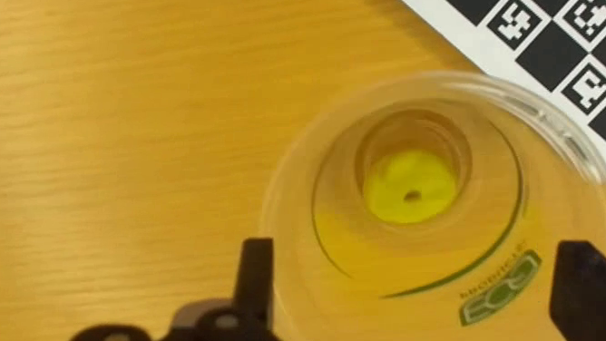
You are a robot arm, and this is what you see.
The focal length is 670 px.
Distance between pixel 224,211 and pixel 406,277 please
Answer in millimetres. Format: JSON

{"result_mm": 86}

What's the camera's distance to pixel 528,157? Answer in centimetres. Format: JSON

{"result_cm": 27.7}

